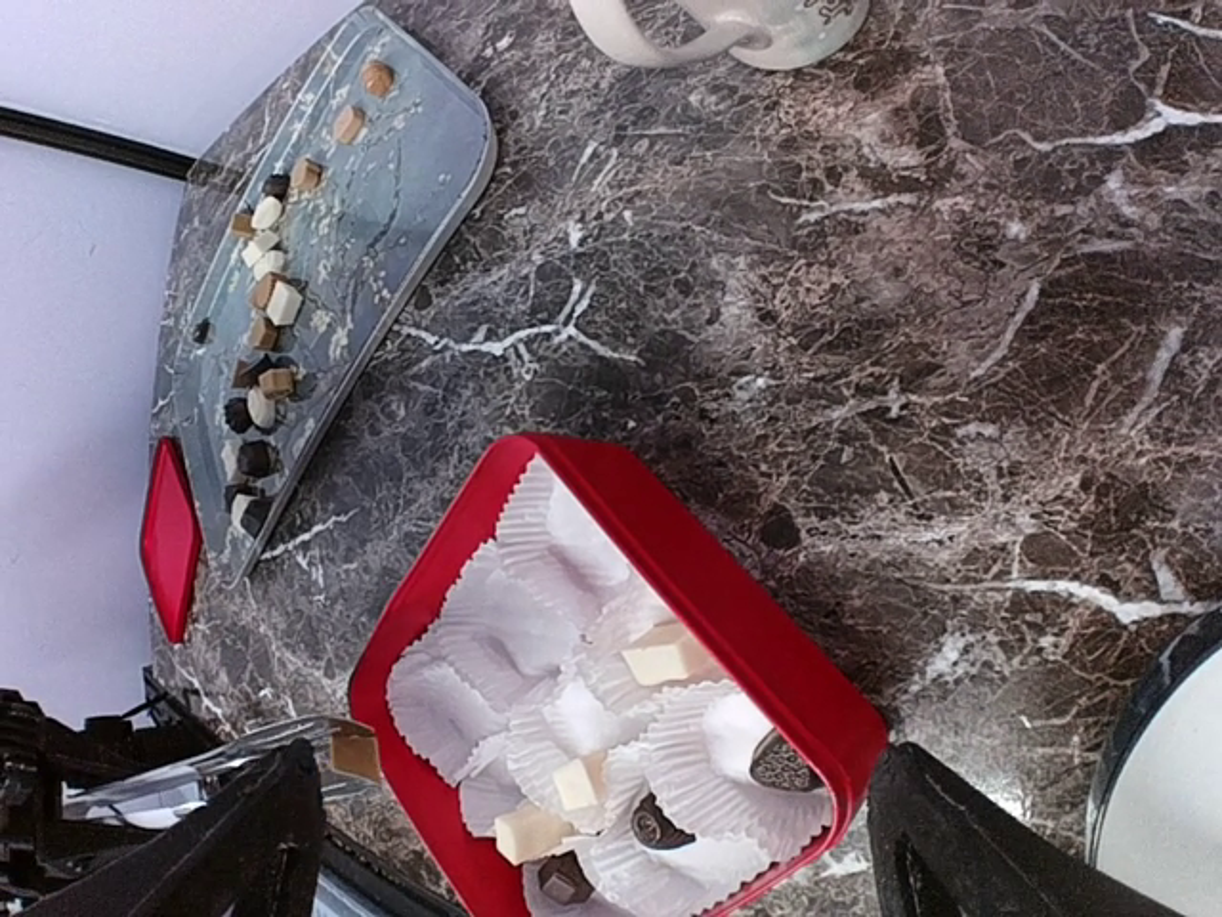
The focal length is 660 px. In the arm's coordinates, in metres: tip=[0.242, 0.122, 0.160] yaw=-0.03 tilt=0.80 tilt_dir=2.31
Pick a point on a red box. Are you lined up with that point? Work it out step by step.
Red box: at (715, 597)
Going straight down, the gripper lands at: (846, 638)
Offset right in the picture ≈ -0.035 m
Offset up in the picture ≈ 0.018 m
Picture right, in the arm's axes = (cos(yaw), sin(yaw)) = (cos(-0.03), sin(-0.03)) = (1.000, -0.030)
Picture up, in the arm's axes = (-sin(yaw), cos(yaw)) = (0.030, 1.000)
Move = offset right × picture right + offset up × picture up = -0.035 × (1.000, -0.030) + 0.018 × (0.030, 1.000) = (-0.034, 0.019) m
Goal = tip + move = (0.242, 0.122) + (-0.034, 0.019) = (0.208, 0.141) m
Length of the move = √((-0.034)² + 0.019²) = 0.039 m
Lined up (within 0.02 m)? 0.039 ≥ 0.02, so no
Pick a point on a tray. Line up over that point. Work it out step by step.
Tray: at (363, 237)
Going straight down, the gripper lands at: (846, 638)
Offset right in the picture ≈ -0.296 m
Offset up in the picture ≈ 0.232 m
Picture right, in the arm's axes = (cos(yaw), sin(yaw)) = (cos(-0.03), sin(-0.03)) = (1.000, -0.030)
Picture up, in the arm's axes = (-sin(yaw), cos(yaw)) = (0.030, 1.000)
Move = offset right × picture right + offset up × picture up = -0.296 × (1.000, -0.030) + 0.232 × (0.030, 1.000) = (-0.289, 0.241) m
Goal = tip + move = (0.242, 0.122) + (-0.289, 0.241) = (-0.047, 0.363) m
Length of the move = √((-0.289)² + 0.241²) = 0.376 m
Lined up before the move (within 0.02 m)? 0.376 ≥ 0.02, so no
